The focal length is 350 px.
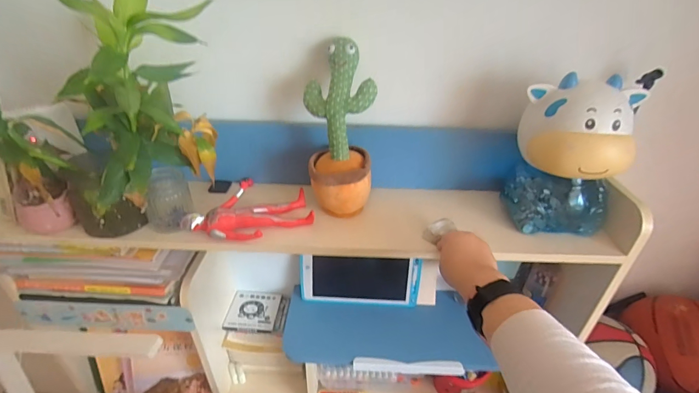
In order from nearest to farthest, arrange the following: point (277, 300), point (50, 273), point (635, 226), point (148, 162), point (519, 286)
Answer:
1. point (148, 162)
2. point (635, 226)
3. point (50, 273)
4. point (519, 286)
5. point (277, 300)

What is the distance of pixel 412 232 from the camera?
0.62 meters

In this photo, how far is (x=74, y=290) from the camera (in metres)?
0.68

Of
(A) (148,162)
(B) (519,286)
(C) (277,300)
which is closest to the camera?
(A) (148,162)

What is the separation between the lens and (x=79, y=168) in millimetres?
570

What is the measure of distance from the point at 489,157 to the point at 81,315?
2.860ft

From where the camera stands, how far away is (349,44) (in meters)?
0.59

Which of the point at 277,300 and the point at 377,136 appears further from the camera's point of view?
the point at 277,300

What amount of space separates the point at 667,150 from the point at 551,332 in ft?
3.12

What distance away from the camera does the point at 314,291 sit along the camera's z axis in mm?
889

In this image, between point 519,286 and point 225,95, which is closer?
point 225,95

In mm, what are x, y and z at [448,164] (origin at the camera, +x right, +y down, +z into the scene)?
(204, -65, 727)

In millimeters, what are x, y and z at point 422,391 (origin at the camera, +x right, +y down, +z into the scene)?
(193, 513, 930)

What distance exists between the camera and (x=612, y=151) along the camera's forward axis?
1.700 ft

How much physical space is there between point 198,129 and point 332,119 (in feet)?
0.68

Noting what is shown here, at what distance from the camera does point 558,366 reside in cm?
31.8

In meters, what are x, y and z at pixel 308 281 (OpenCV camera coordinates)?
(-0.103, 0.213, 0.884)

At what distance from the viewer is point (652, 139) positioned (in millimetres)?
1006

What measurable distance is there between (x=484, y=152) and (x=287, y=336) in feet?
2.00

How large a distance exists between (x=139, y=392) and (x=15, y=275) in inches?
16.06

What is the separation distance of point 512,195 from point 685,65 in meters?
0.80

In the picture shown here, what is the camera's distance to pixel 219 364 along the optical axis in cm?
87.4

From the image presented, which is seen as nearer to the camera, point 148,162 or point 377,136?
point 148,162
